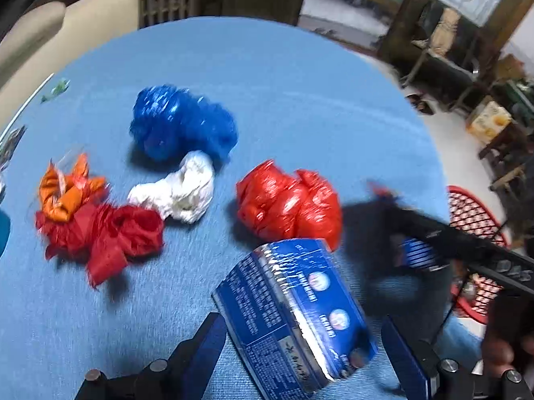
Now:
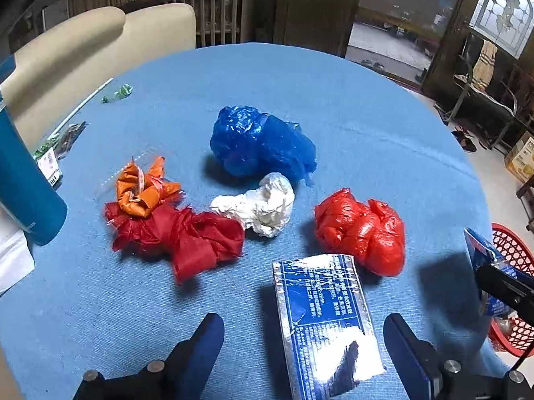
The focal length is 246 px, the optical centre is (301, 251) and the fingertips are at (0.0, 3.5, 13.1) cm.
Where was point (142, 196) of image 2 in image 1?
[63, 199]
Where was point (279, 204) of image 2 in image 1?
[195, 186]
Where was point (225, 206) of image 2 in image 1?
[143, 196]
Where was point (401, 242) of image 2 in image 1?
[335, 215]
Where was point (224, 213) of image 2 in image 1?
[143, 204]
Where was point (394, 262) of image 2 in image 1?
[327, 238]
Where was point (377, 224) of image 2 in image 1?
[304, 197]
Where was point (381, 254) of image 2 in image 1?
[310, 230]
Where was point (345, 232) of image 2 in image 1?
[267, 210]
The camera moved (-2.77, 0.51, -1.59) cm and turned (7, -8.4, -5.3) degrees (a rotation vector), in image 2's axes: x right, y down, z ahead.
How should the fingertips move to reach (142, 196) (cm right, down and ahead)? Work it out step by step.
In image 1: (63, 199)
Lens distortion: too large to triangulate
Estimated depth ~ 14.8 cm
Right of the camera ~ -11.5 cm
Down from the camera ~ -4.0 cm
From the fingertips = (right, down, depth) - fingertips = (-11.5, -4.0, 14.8) - (0.0, 3.5, 13.1) = (-11.5, -7.5, 1.7) cm
Between the fingers? no
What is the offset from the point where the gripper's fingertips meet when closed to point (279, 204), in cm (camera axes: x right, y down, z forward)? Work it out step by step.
In image 1: (195, 186)
Lens distortion: too large to triangulate
Estimated depth ~ 17.4 cm
Right of the camera = (x - centre x) * depth / focal length = (279 - 301) * 17.4 / 246 = -1.6 cm
Down from the camera = (y - centre y) * depth / focal length = (204 - 251) * 17.4 / 246 = -3.3 cm
From the fingertips = (right, down, depth) - fingertips = (-1.6, -3.3, 17.4) - (0.0, 3.5, 13.1) = (-1.6, -6.8, 4.3) cm
Between the fingers? no
